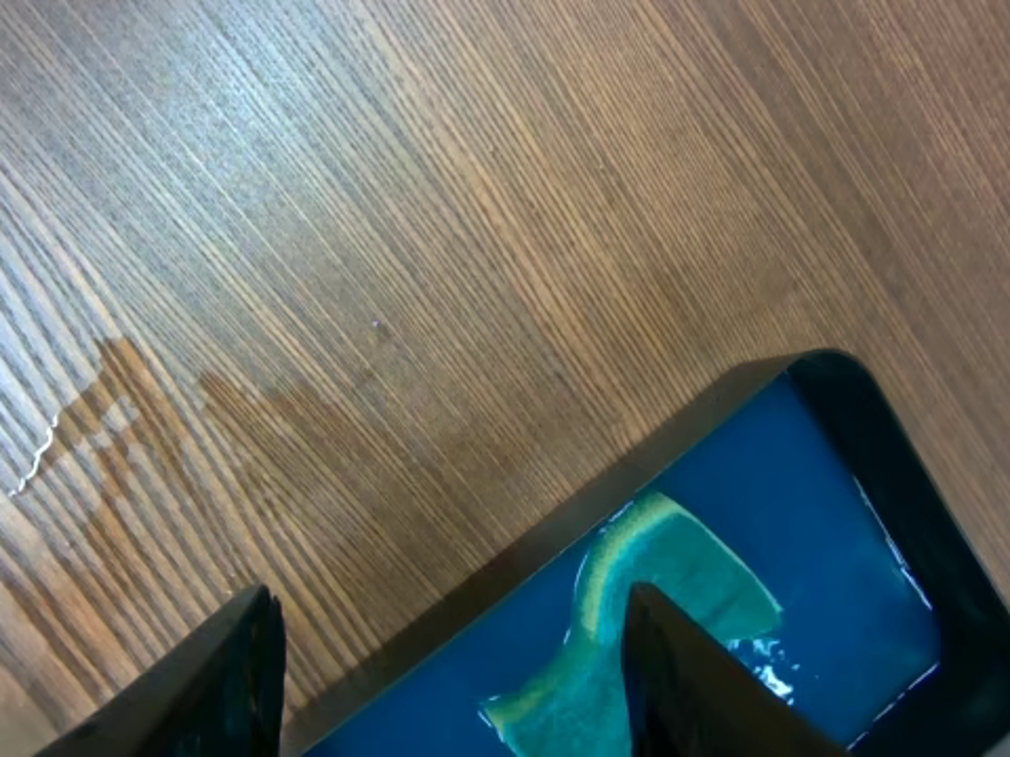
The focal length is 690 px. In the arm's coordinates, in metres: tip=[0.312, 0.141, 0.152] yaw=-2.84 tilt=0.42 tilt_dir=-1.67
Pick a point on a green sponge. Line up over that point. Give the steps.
Green sponge: at (562, 718)
Spot straight below the gripper: (374, 438)
Gap right in the image: about 0.068 m
Gap up in the image: about -0.102 m
Image right, in the arm's axes = (cos(yaw), sin(yaw)) = (cos(-2.84), sin(-2.84)) = (-0.955, -0.297)
Image up, in the arm's axes = (-sin(yaw), cos(yaw)) = (0.297, -0.955)
Move = gap right * image right + gap up * image up = 0.068 * (-0.955, -0.297) + (-0.102) * (0.297, -0.955) = (-0.095, 0.077) m
Goal = tip + move = (0.312, 0.141) + (-0.095, 0.077) = (0.217, 0.218) m
Length of the move = sqrt((-0.095)^2 + 0.077^2) = 0.122 m
Lined up before the move (within 0.02 m)? 0.122 >= 0.02, so no
